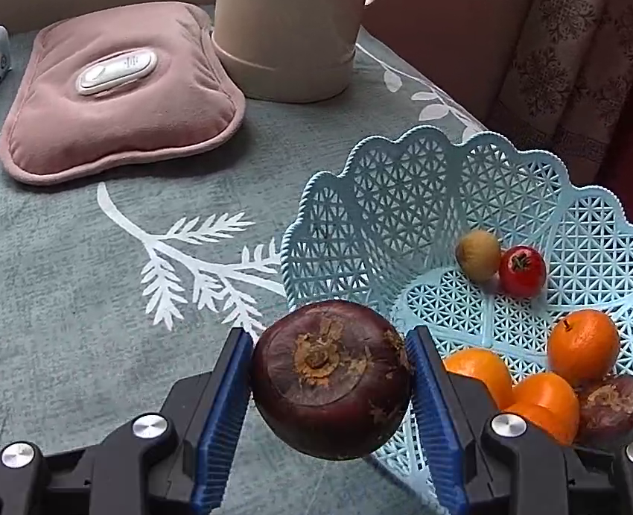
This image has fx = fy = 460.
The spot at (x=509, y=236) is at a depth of 0.26 meters.
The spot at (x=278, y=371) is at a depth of 0.10 meters.
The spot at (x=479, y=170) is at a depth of 0.26 meters.
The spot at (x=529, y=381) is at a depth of 0.18 meters.
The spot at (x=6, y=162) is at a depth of 0.24 meters.
